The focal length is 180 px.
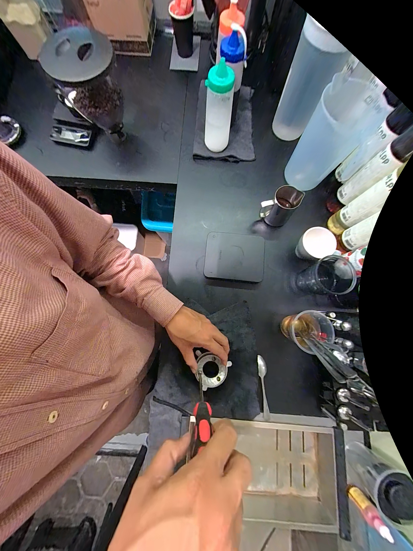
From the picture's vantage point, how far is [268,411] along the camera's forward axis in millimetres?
428

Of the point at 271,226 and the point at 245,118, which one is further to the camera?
the point at 245,118

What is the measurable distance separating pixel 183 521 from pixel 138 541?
31mm

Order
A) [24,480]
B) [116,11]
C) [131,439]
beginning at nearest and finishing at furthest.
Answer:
1. [24,480]
2. [116,11]
3. [131,439]

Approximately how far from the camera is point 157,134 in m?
0.579

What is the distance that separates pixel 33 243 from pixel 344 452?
27.33 inches

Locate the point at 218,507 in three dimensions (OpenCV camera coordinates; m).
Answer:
(0.009, 0.175, 0.132)

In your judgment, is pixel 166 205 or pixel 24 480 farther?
pixel 166 205

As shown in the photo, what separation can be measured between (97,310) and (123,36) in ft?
2.963

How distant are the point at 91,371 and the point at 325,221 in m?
0.671

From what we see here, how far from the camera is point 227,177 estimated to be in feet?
1.826

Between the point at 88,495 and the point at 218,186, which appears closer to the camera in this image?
the point at 218,186

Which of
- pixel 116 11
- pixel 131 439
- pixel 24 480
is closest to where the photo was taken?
pixel 24 480

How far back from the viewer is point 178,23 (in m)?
0.547

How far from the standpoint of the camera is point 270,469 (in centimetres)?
43.7

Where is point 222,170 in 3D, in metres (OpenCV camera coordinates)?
(0.053, -0.337, 0.564)

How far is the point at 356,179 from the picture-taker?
0.427 metres

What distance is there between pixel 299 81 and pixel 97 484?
2.408m

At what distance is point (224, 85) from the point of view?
398 millimetres

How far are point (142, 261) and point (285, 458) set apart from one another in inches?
23.80

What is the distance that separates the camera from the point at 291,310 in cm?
47.5

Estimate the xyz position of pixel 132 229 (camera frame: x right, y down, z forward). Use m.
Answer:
(-0.531, -0.333, 1.257)

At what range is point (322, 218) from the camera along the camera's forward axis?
0.538 m
